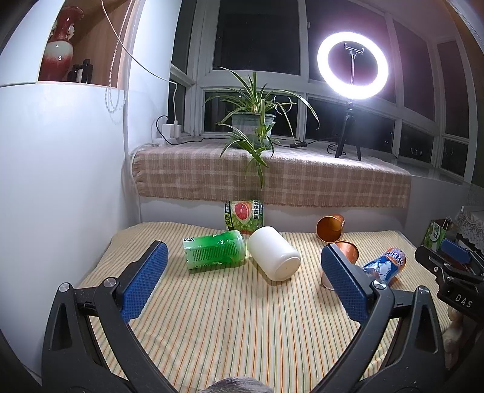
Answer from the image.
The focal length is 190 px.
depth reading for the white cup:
30.9 centimeters.
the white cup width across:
6.8 centimeters.
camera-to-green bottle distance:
33.2 centimeters.
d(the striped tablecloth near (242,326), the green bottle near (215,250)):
15.1 centimeters.
